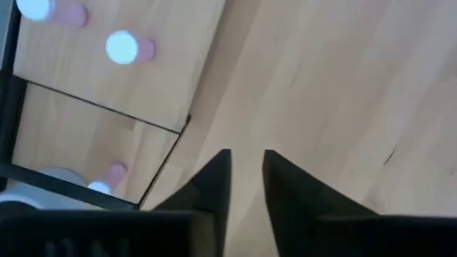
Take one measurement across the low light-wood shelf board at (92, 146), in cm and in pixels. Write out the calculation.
Real span ≈ 19.6 cm
Opposite edges: (20, 122), (158, 169)
Apparent span = sqrt((158 - 20)^2 + (169 - 122)^2) = 146 px
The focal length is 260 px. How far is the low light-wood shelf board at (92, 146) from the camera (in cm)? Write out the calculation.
Depth = focal length * real span / apparent span = 260 * 19.6 / 146 = 34.9 cm
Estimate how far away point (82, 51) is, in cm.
27.2
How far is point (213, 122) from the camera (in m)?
0.34
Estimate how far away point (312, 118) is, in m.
0.33
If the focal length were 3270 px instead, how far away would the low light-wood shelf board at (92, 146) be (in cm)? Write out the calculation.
Depth = focal length * real span / apparent span = 3270 * 19.6 / 146 = 439.0 cm
